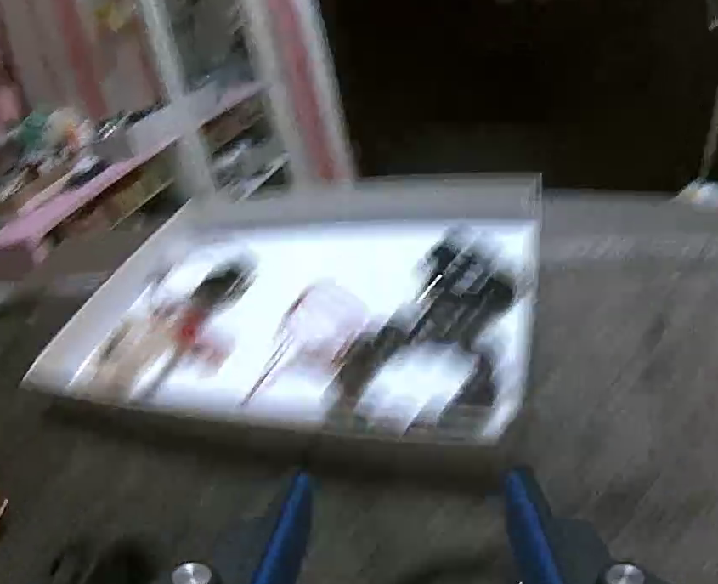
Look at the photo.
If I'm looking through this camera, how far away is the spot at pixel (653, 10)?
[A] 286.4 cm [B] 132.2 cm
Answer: B
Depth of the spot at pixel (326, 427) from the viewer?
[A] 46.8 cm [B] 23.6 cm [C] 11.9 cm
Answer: B
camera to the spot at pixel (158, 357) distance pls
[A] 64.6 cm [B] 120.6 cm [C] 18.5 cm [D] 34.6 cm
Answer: D
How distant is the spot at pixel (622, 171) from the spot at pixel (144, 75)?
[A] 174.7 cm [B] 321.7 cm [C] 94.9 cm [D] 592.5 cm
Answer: A
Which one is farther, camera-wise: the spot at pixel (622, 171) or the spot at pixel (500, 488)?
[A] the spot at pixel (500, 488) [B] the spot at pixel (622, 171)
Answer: B
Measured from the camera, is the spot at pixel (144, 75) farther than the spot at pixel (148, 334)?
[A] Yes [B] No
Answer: A
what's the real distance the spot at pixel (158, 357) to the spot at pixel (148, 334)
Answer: 2.2 cm.
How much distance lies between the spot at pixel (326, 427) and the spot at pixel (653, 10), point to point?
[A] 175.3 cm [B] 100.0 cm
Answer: A
